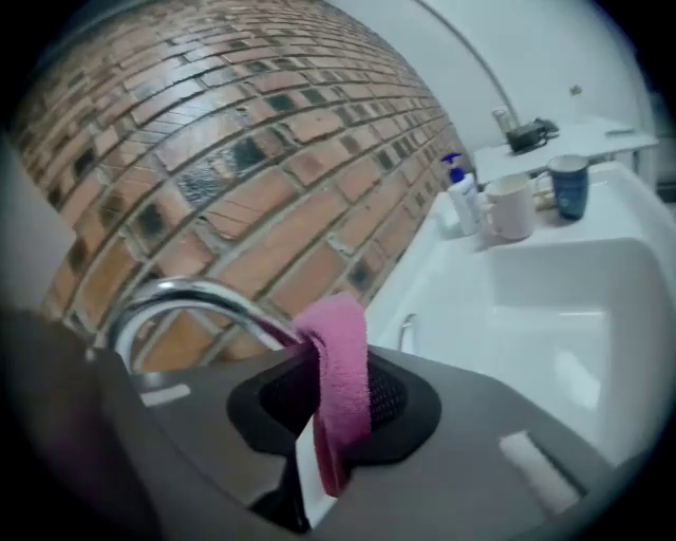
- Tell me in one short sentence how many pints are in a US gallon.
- There are eight pints in a US gallon.
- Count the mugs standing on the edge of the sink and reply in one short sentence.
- There are two mugs.
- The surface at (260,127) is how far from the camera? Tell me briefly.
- 16.8 cm.
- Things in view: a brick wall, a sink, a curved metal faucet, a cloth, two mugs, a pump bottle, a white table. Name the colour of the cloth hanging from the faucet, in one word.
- Pink
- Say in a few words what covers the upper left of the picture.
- A brick wall
